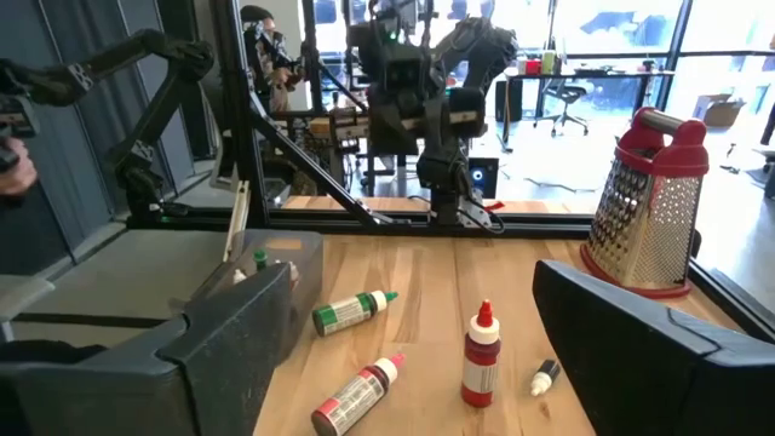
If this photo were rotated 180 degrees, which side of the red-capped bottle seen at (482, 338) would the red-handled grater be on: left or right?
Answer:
Left
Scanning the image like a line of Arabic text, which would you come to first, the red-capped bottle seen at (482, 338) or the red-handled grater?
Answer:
The red-handled grater
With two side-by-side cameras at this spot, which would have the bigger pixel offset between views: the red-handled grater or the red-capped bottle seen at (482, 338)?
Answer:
The red-capped bottle
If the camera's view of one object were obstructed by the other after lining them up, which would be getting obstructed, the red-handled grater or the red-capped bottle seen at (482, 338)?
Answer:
The red-handled grater
